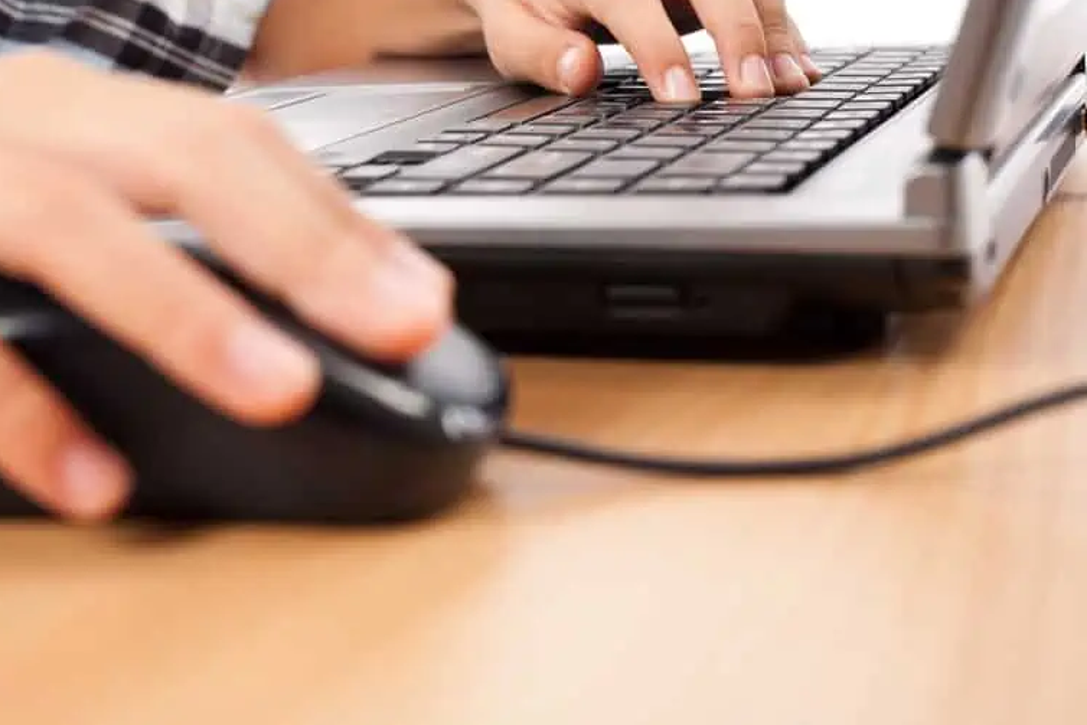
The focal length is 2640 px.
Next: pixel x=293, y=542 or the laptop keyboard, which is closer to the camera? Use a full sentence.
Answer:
Between the laptop keyboard and pixel x=293, y=542, the nearer to the camera turns out to be pixel x=293, y=542.
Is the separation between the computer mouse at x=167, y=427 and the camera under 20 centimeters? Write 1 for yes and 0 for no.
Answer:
0
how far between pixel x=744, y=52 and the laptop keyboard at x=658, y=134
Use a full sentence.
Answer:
Taking depth into account, pixel x=744, y=52 and the laptop keyboard at x=658, y=134 are 8.9 centimeters apart.
